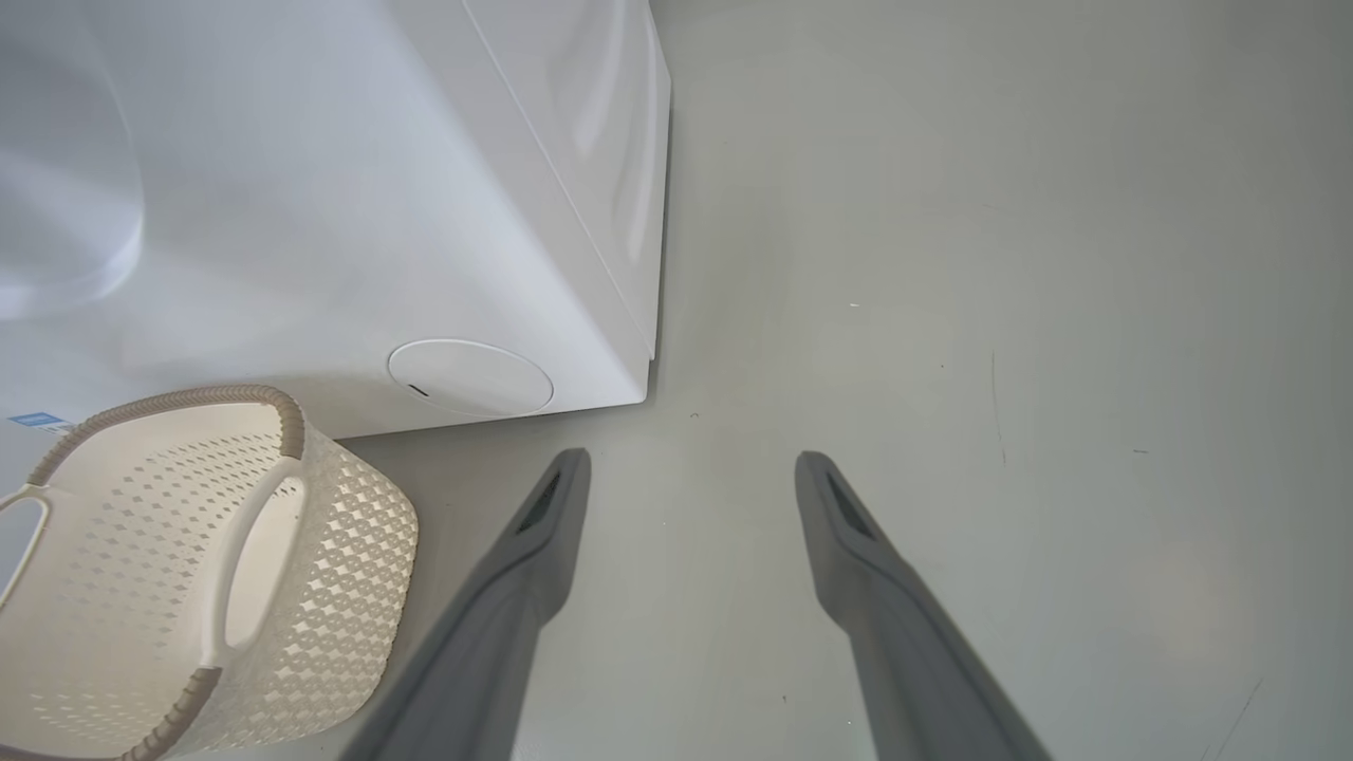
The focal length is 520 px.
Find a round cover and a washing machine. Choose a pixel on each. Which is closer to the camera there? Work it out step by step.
Round cover: pixel (469, 376), depth ≈ 33.5 cm
Washing machine: pixel (371, 211), depth ≈ 21.7 cm
Comparison: 21.7 < 33.5
Answer: washing machine
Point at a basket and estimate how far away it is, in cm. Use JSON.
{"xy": [349, 549], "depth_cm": 31.6}
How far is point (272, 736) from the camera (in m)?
0.268
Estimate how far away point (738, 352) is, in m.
0.387
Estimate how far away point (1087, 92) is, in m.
0.414
